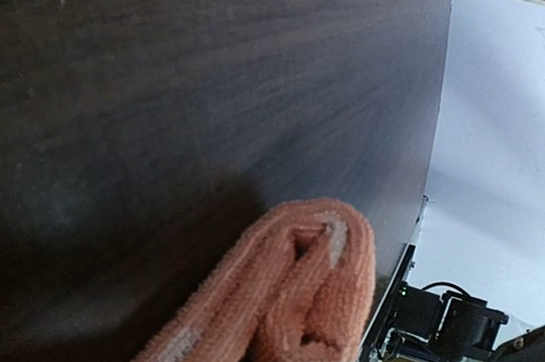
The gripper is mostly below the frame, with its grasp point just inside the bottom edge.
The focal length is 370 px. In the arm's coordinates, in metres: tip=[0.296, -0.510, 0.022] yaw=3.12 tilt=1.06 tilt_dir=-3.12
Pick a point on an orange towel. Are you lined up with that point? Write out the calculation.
Orange towel: at (287, 299)
Spot straight below the gripper: (240, 331)
Gap right in the picture ≈ -0.006 m, after correcting for the viewing angle (in raw pixels, the point is right of the landing spot)
Gap up in the picture ≈ 0.028 m
Picture right, in the arm's axes = (cos(yaw), sin(yaw)) = (cos(3.12), sin(3.12)) = (-1.000, 0.022)
Picture up, in the arm's axes = (-sin(yaw), cos(yaw)) = (-0.022, -1.000)
Move = gap right * picture right + gap up * picture up = -0.006 * (-1.000, 0.022) + 0.028 * (-0.022, -1.000) = (0.005, -0.028) m
Goal = tip + move = (0.296, -0.510) + (0.005, -0.028) = (0.301, -0.538) m
Distance to move = sqrt(0.005^2 + (-0.028)^2) = 0.028 m
Lined up (within 0.02 m)? 0.028 >= 0.02, so no
